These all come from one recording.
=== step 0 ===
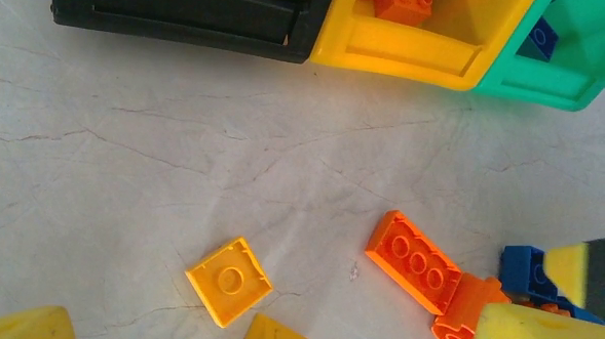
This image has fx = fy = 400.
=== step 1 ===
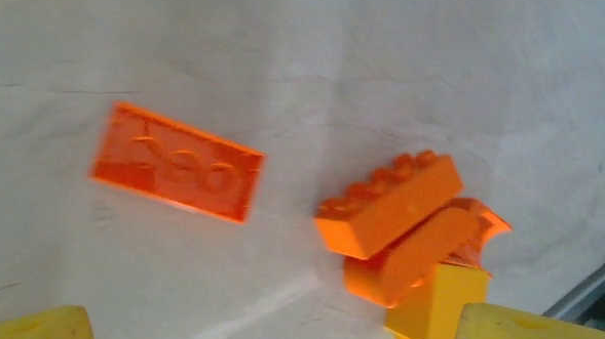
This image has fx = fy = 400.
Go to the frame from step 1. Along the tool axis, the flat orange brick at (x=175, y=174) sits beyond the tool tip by 3.0 inches.
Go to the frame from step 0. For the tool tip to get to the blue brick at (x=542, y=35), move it 8.4 inches to the right, 1.3 inches up and 10.3 inches forward.
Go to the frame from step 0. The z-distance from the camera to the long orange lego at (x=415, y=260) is 9.7 inches.
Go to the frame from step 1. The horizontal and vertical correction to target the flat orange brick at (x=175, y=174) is 1.5 inches to the left and 0.1 inches up.
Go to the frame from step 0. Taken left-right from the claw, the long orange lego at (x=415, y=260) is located 3.5 inches to the right.
